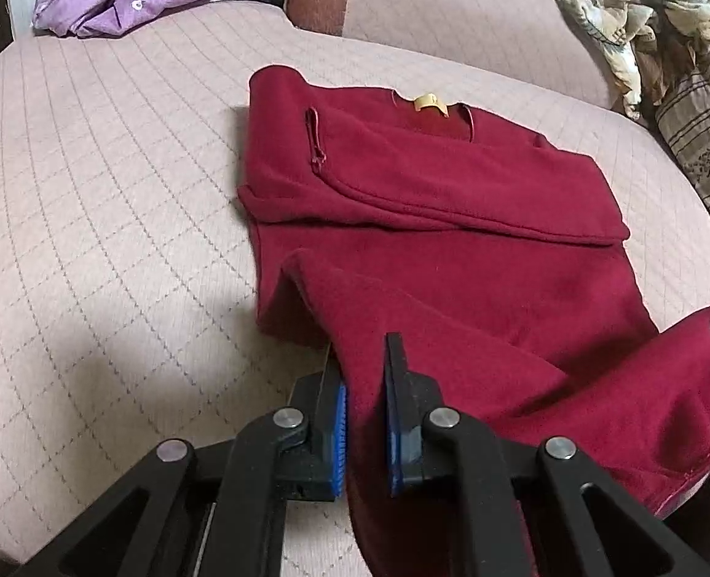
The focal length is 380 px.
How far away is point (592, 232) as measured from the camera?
311 mm

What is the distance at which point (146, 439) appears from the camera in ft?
0.533

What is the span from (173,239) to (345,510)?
0.195 metres

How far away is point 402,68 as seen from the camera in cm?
45.8

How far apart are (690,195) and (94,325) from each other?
867 mm

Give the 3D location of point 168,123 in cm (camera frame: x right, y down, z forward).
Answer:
(-17.4, -14.7, 29.5)

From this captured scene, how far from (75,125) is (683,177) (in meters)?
0.987

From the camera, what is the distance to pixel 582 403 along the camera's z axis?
14.2 cm

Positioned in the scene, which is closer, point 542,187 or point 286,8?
point 542,187

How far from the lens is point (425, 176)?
29.1cm

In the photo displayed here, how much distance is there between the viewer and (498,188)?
312 millimetres

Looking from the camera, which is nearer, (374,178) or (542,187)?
(374,178)

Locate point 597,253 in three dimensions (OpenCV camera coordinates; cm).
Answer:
(23.6, -2.9, 31.6)

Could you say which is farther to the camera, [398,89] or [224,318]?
[398,89]

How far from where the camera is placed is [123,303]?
199 millimetres

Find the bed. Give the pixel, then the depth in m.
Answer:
[75, 189], 0.235 m

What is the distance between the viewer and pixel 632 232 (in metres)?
0.372

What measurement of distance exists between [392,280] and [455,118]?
0.846 ft
